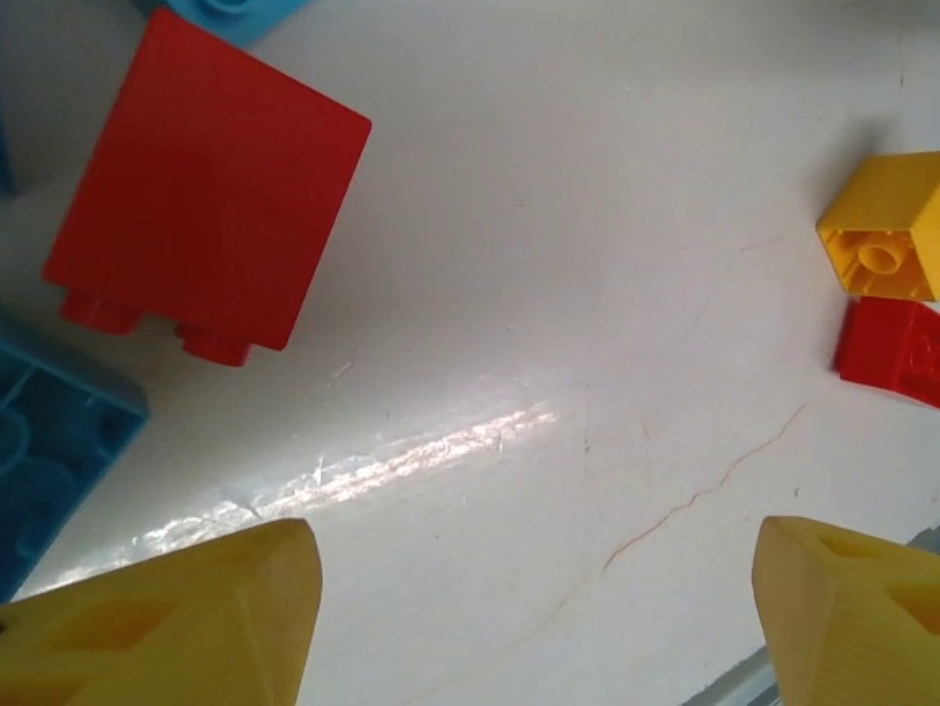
(1) Nudging the red block @ column 213, row 190 sideways with fingers on its right side in the camera's view: toward the gripper or away from the gripper? Answer in JSON.
Solution: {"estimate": "away from the gripper"}
(2) Is a small rightward camera yaw a good way to centre the red block @ column 213, row 190? Answer in JSON.
Solution: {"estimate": "no"}
